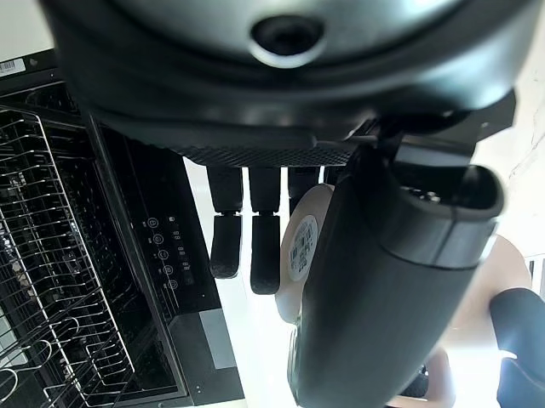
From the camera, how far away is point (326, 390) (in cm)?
8.1

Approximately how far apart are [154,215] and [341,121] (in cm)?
40.0

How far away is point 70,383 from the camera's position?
459 millimetres

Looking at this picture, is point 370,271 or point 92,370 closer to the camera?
point 370,271

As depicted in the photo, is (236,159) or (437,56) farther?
(236,159)

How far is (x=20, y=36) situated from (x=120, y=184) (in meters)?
0.225

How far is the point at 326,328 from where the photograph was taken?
0.246 feet

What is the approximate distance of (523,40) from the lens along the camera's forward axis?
0.044 meters

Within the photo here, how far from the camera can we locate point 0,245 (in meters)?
0.407

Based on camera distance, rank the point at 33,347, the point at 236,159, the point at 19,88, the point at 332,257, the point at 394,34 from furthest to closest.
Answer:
the point at 33,347 > the point at 19,88 > the point at 236,159 > the point at 332,257 > the point at 394,34

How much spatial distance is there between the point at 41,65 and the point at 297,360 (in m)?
0.481

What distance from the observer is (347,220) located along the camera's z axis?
2.55 inches

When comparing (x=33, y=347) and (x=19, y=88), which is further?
(x=33, y=347)

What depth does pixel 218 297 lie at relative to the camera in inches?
16.59

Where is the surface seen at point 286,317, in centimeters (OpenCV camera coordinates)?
(0.1, 5.0, 12.5)

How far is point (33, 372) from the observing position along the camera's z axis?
448 millimetres

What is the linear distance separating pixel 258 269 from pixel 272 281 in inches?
0.41

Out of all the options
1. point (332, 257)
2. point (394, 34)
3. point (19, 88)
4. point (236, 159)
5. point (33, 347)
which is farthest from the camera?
point (33, 347)

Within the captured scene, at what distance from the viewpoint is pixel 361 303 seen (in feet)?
0.217

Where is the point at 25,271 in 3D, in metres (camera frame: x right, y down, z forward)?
(-0.426, 0.094, 0.419)

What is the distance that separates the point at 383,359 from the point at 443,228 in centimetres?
4.2

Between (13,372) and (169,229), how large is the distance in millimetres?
402

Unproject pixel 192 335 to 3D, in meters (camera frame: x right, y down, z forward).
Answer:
(-0.159, 0.210, 0.449)
